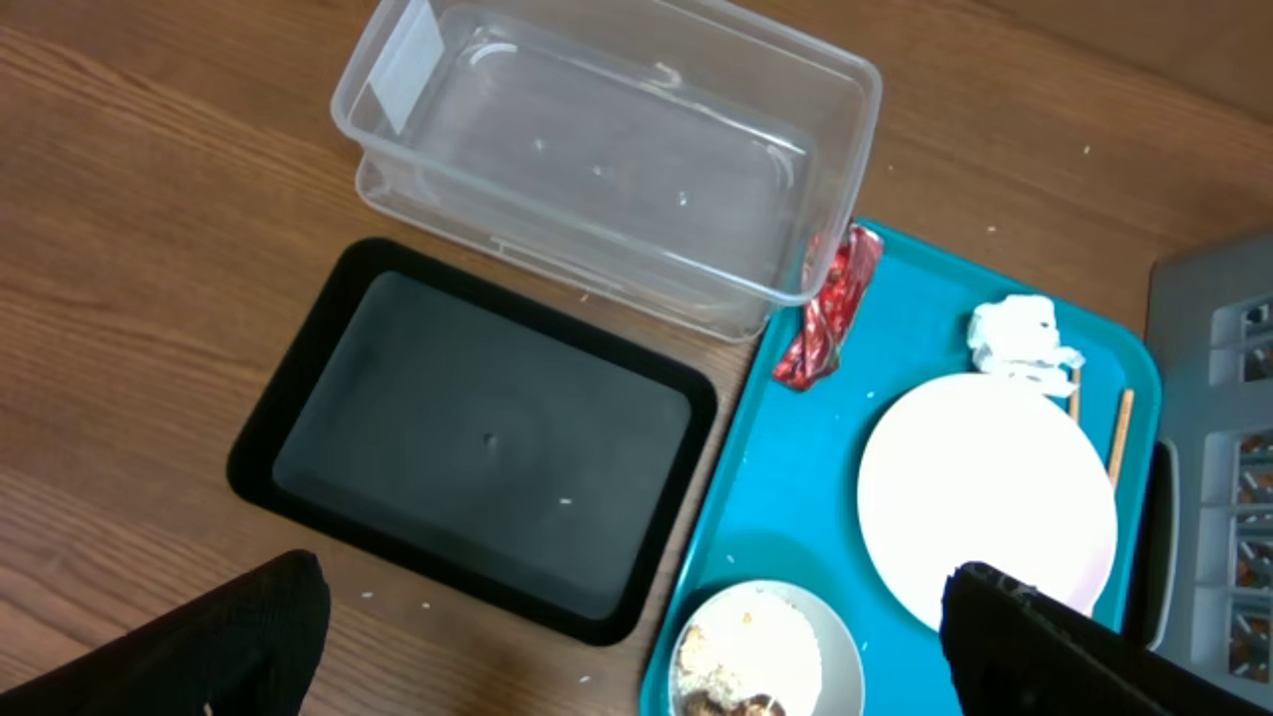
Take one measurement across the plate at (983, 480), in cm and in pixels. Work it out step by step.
Real span ≈ 18.0 cm
Opposite edges: (860, 511), (1108, 485)
Span in the image = √((1108 - 860)² + (511 - 485)²) = 249 px
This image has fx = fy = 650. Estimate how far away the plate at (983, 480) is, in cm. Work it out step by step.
Distance = focal length · real span / span in the image = 650 · 18.0 / 249 = 47.0 cm
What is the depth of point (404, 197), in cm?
46.2
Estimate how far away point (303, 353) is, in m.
0.44
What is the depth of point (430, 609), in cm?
41.2
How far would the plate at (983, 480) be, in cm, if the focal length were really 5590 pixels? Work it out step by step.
Distance = focal length · real span / span in the image = 5590 · 18.0 / 249 = 404.1 cm
